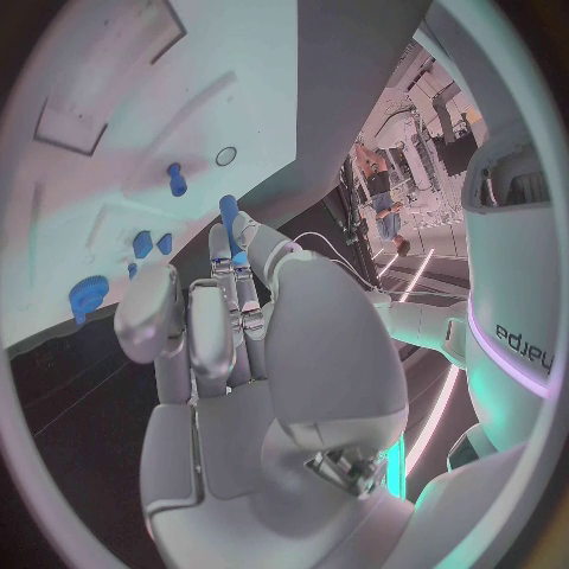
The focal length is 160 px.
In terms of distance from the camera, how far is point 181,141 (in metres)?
0.09

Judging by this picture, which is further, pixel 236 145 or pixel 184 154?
pixel 236 145

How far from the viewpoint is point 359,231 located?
65.0 centimetres

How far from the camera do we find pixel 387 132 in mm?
1641

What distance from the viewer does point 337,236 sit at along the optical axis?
647mm

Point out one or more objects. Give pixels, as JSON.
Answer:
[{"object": "small blue peg", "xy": [228, 212]}]

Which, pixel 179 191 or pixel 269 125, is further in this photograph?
pixel 269 125

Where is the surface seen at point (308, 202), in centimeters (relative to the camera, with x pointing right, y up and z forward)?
(10.6, 22.7, 52.6)

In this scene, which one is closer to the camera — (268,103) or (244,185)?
(268,103)

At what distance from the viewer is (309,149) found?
0.715 feet

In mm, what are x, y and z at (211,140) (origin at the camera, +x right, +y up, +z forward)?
(-55, 95, 106)

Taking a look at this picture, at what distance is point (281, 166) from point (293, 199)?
19.7 centimetres

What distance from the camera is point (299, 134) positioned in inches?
6.70

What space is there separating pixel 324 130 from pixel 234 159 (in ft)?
0.46

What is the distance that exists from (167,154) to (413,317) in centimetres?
50.5

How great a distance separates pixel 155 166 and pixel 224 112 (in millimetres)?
62

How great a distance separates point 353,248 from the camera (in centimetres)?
65.7

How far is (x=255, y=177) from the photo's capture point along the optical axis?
20.3cm
